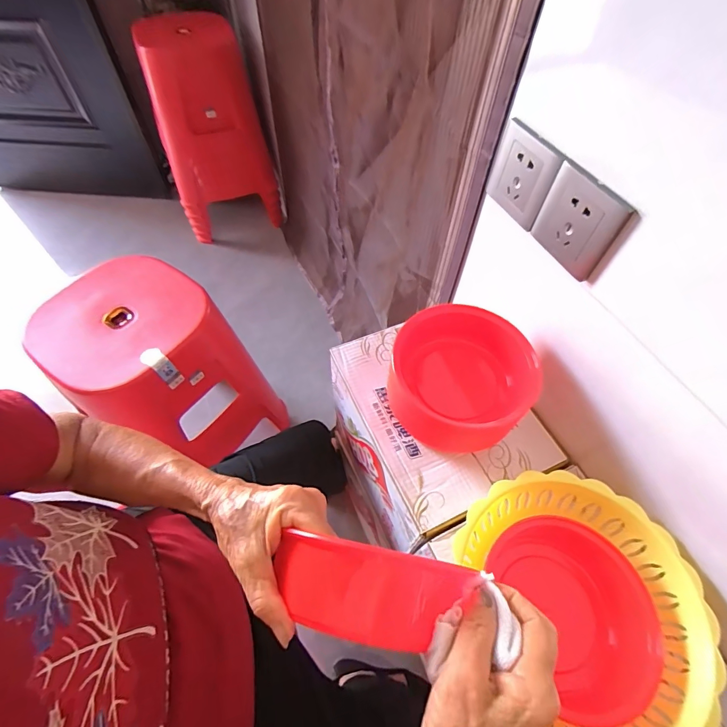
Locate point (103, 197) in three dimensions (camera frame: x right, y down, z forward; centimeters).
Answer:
(-118.1, -75.3, 178.4)

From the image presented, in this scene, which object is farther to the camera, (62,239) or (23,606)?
(62,239)

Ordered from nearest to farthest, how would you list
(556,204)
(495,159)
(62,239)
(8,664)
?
(8,664), (556,204), (495,159), (62,239)

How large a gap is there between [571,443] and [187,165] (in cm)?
150.0

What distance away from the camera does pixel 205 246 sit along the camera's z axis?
1593 millimetres

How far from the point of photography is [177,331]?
26.63 inches

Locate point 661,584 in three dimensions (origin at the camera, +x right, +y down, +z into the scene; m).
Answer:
(0.311, 0.231, 0.411)

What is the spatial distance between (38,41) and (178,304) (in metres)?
1.386

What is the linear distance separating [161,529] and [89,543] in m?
0.156

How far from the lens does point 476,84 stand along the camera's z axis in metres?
0.455

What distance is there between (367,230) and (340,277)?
15.55 inches

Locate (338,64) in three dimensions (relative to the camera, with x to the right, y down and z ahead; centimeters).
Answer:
(-4.7, -57.2, 75.1)

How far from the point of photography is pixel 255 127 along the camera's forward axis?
4.496 ft

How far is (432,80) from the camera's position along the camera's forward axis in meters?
0.514

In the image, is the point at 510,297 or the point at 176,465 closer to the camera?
the point at 176,465

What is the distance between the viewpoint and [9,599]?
219mm

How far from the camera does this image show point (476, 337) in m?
0.517

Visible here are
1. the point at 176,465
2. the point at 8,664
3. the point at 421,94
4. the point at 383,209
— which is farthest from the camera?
the point at 383,209

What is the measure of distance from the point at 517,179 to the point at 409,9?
28.8cm

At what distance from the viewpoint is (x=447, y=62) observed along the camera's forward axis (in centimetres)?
48.1

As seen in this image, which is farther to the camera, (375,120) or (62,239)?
(62,239)

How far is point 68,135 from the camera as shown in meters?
1.546

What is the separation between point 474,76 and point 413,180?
21.7 cm
